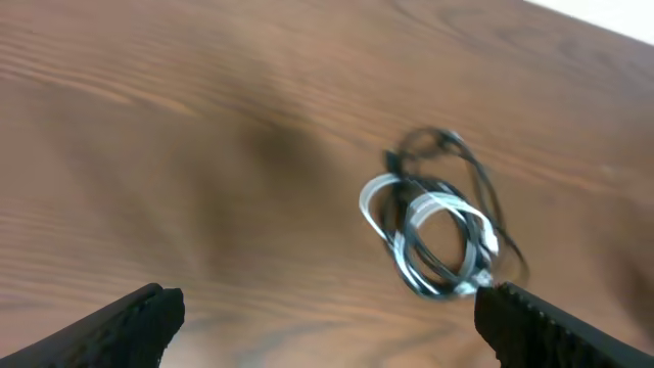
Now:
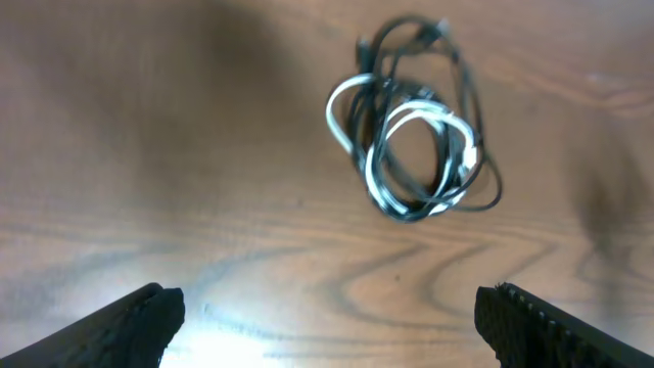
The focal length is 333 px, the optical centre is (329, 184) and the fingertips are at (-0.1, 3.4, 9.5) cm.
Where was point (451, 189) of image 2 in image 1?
[476, 269]
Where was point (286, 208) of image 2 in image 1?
[327, 286]
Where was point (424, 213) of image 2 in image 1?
[453, 291]
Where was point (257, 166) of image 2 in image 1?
[303, 251]
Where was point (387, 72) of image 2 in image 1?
[413, 173]
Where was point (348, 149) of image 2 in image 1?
[383, 237]
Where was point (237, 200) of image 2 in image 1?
[284, 279]
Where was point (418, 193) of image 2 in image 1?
[446, 273]
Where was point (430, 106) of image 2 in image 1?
[451, 199]
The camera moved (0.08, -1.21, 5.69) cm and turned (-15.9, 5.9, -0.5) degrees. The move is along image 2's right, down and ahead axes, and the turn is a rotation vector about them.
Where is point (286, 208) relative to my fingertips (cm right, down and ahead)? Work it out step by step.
Match in image 1: (327, 286)
Lens distortion: small
Without the rotation = (327, 286) rotated by (15.9, -5.9, 0.5) degrees = (293, 191)
Parallax in y = 191 − 208 = -17 px
Pixels from centre = 191 − 184 = 7 px
Depth = (focal length × move down − pixels from centre × move ahead) / parallax = (333 × (-1.21) − 7 × 5.69) / (-17) = (-402.93 − 39.83) / (-17) = -442.76 / (-17) = 26.0 cm
Right of the camera = (x − centre x) × depth / focal length = (286 − 329) × 26.0 / 333 = -3.4 cm
Down from the camera = (y − centre y) × depth / focal length = (208 − 184) × 26.0 / 333 = 1.9 cm
From the fingertips = (right, down, depth) − fingertips = (-3.4, 1.9, 26.0) − (-0.1, 3.4, 9.5) = (-3.3, -1.5, 16.5) cm
Between the fingers? no
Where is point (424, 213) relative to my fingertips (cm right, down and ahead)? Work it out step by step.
Match in image 1: (453, 291)
Lens distortion: small, but there's too little parallax to triangulate reliably
Depth by eye ≈ 30.4 cm
Right of the camera = (x − centre x) × depth / focal length = (424 − 329) × 30.4 / 333 = 8.7 cm
Down from the camera = (y − centre y) × depth / focal length = (213 − 184) × 30.4 / 333 = 2.6 cm
From the fingertips = (right, down, depth) − fingertips = (8.7, 2.6, 30.4) − (-0.1, 3.4, 9.5) = (8.8, -0.8, 20.9) cm
Between the fingers? no
